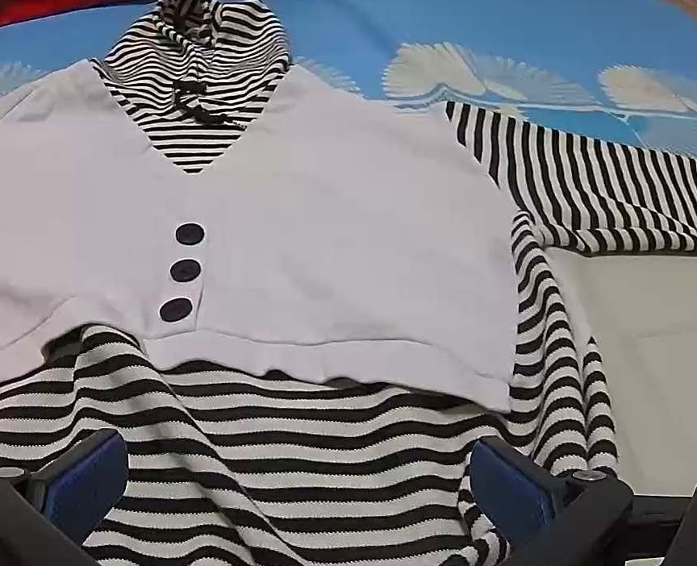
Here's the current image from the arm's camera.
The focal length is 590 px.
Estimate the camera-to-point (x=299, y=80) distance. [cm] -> 60.0
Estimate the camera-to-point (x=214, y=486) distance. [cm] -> 26.4
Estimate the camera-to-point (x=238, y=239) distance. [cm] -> 42.2
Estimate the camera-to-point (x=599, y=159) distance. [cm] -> 54.4
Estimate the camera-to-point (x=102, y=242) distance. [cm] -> 41.0
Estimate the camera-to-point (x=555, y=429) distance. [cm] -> 27.1
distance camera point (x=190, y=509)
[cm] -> 26.4
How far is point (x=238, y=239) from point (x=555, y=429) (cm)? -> 25.3
